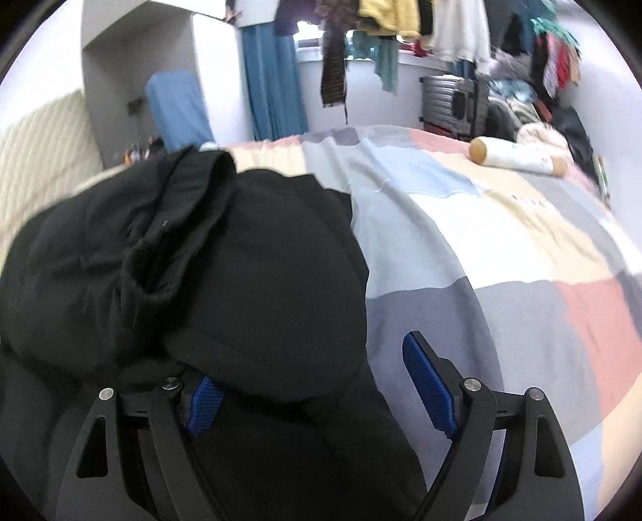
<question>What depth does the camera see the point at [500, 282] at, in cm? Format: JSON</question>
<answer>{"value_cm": 19.7}</answer>
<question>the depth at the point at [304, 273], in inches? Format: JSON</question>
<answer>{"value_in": 4.6}</answer>
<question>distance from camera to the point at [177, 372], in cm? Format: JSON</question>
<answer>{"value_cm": 8.2}</answer>
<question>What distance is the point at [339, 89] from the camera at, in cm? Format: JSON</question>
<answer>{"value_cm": 94.2}</answer>
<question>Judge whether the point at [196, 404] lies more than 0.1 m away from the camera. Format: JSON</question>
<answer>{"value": false}</answer>
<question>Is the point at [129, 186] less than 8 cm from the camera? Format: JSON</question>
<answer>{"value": false}</answer>
